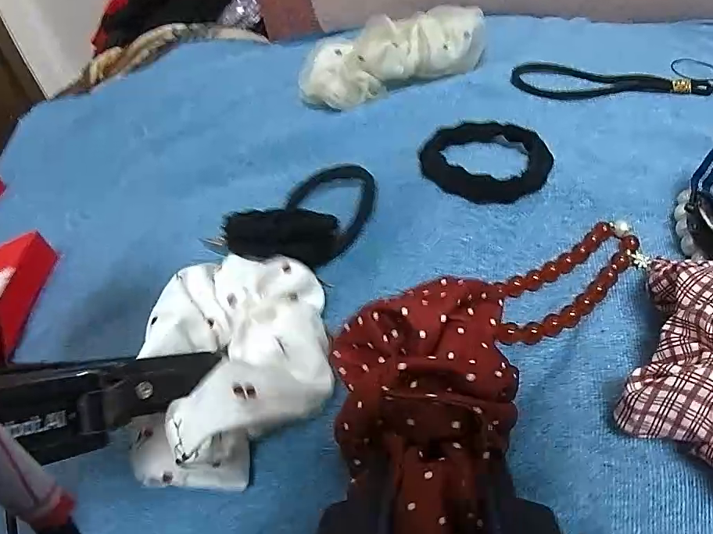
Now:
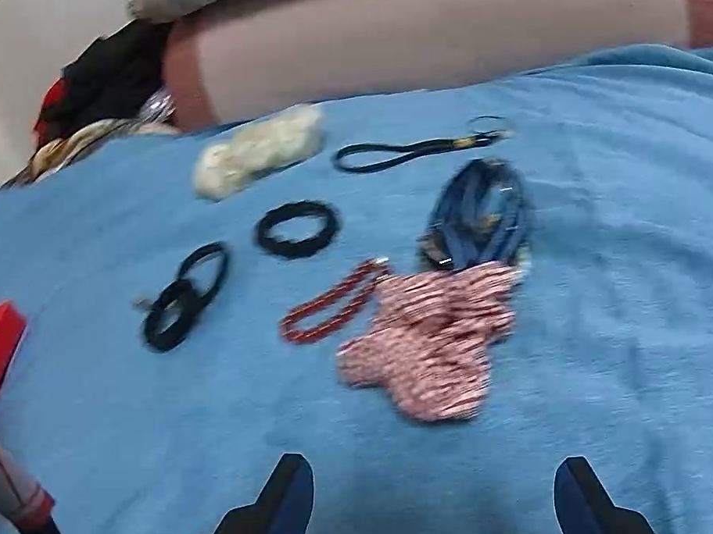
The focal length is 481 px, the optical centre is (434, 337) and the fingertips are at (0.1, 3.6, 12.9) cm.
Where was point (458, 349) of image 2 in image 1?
out of view
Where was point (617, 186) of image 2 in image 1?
out of view
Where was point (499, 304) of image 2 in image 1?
out of view
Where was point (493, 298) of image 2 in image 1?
out of view
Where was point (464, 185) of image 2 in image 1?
out of view
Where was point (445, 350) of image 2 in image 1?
out of view
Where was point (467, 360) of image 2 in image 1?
out of view
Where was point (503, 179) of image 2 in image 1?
out of view
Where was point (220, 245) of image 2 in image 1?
[355, 170]
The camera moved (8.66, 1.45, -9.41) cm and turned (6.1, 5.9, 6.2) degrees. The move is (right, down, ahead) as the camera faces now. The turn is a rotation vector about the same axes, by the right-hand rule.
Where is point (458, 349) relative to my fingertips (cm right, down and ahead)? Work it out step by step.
Match in image 1: out of view, so can't triangulate
Depth by eye ≈ 21.0 cm
Right of the camera = (x − centre x) × depth ÷ focal length = (458 − 434) × 21.0 ÷ 481 = 1.0 cm
Down from the camera = (y − centre y) × depth ÷ focal length = (349 − 337) × 21.0 ÷ 481 = 0.5 cm
From the fingertips = (right, down, depth) − fingertips = (1.0, 0.5, 21.0) − (0.1, 3.6, 12.9) = (0.9, -3.1, 8.1) cm
Between the fingers? no
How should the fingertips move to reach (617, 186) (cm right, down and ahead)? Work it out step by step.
Match in image 1: out of view, so can't triangulate
Depth by eye ≈ 28.0 cm
Right of the camera ≈ 11.6 cm
Down from the camera ≈ -9.6 cm
From the fingertips = (right, down, depth) − fingertips = (11.6, -9.6, 28.0) − (0.1, 3.6, 12.9) = (11.5, -13.2, 15.1) cm
Between the fingers? no
